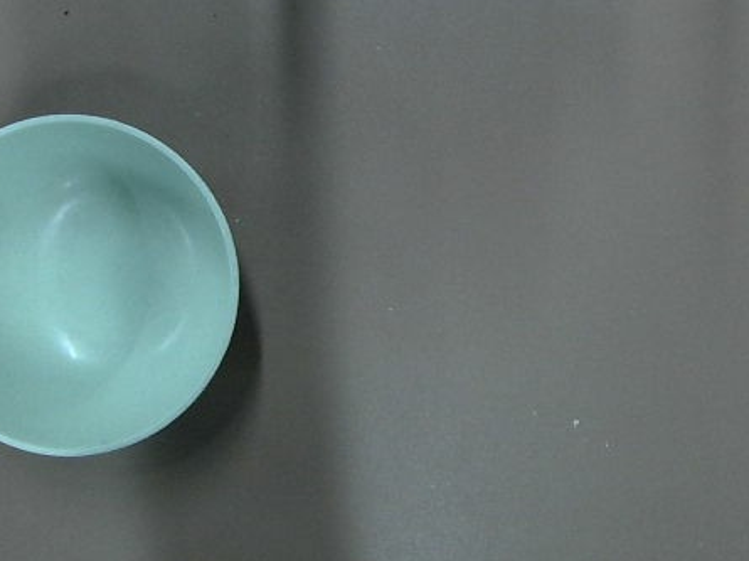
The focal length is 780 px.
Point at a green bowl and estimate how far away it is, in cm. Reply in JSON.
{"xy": [69, 283], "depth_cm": 36.2}
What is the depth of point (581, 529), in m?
0.363
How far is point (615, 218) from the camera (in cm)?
36.2
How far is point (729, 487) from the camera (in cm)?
36.2
